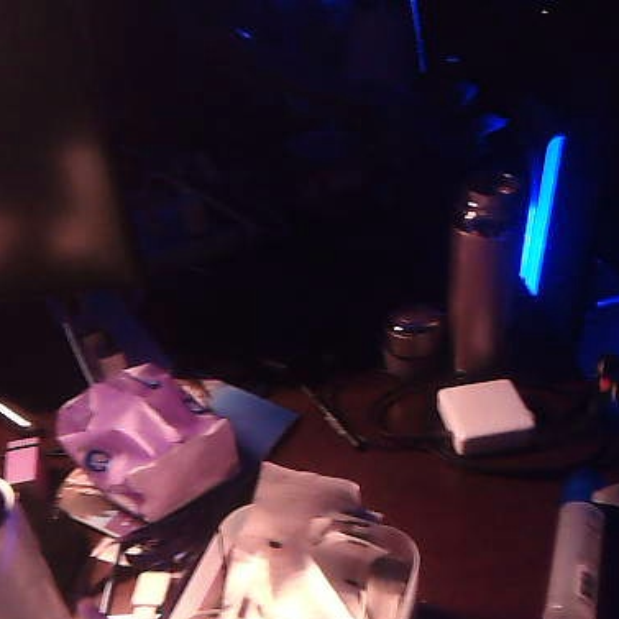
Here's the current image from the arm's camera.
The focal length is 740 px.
Tell me how wide the flat white block is.
=> 3.5 inches.
between the crumpled purple bag and the box which is further from camera
=> The crumpled purple bag.
What depth does the camera see the bottle at?
=> 23.0 inches.
